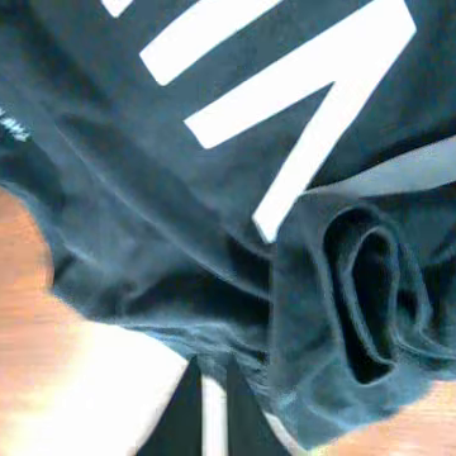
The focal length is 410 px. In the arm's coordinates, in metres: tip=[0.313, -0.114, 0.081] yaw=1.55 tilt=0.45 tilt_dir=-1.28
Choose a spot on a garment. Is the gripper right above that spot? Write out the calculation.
Garment: pixel (138, 109)
Where the gripper would land: (296, 227)
Error right in the picture ≈ -0.075 m
Error up in the picture ≈ 0.027 m
Picture right, in the arm's axes = (cos(yaw), sin(yaw)) = (cos(1.55), sin(1.55)) = (0.021, 1.000)
Picture up, in the arm's axes = (-sin(yaw), cos(yaw)) = (-1.000, 0.021)
Move = error right · picture right + error up · picture up = -0.075 · (0.021, 1.000) + 0.027 · (-1.000, 0.021) = (-0.029, -0.074) m
New position = tip + move = (0.313, -0.114) + (-0.029, -0.074) = (0.284, -0.188) m
Distance to move = √((-0.029)² + (-0.074)²) = 0.079 m
Lined up (within 0.02 m)? 0.079 ≥ 0.02, so no
